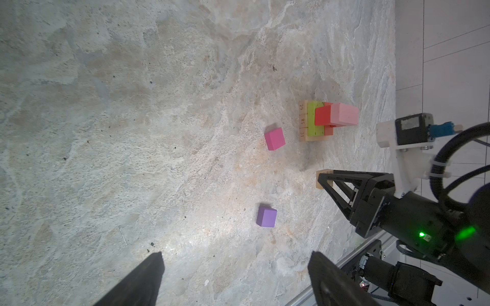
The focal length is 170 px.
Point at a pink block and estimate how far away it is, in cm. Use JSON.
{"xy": [274, 136], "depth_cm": 29.5}
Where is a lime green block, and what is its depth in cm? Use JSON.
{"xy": [315, 131], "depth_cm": 32.5}
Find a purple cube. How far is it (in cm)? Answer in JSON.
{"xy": [266, 218], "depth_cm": 29.5}
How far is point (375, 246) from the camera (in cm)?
49.1
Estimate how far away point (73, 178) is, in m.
0.181
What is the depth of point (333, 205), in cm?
41.6
